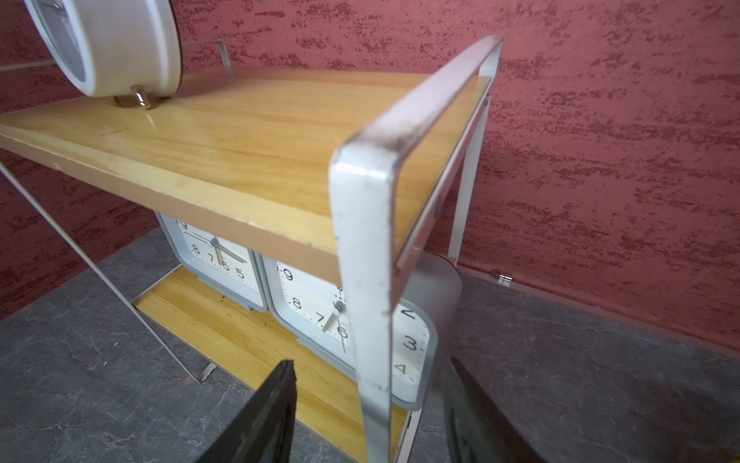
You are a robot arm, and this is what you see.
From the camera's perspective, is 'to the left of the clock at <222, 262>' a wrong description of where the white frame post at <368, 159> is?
Yes.
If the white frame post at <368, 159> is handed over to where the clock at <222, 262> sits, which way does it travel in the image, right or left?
Left.
